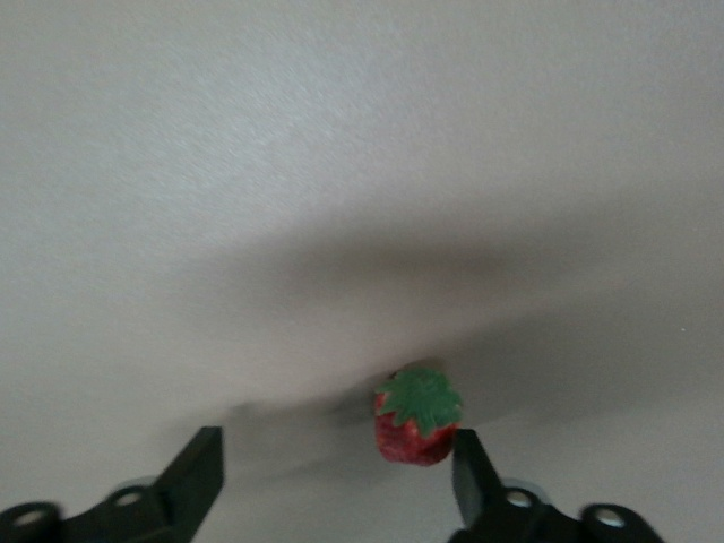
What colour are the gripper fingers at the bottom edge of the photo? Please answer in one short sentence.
The gripper fingers are black.

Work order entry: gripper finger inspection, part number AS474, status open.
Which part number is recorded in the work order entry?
Part number AS474

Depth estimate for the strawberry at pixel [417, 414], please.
Roughly 14.7 cm.

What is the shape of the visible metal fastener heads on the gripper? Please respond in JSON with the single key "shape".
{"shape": "round"}

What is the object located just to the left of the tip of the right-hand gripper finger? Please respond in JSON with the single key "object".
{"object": "strawberry"}

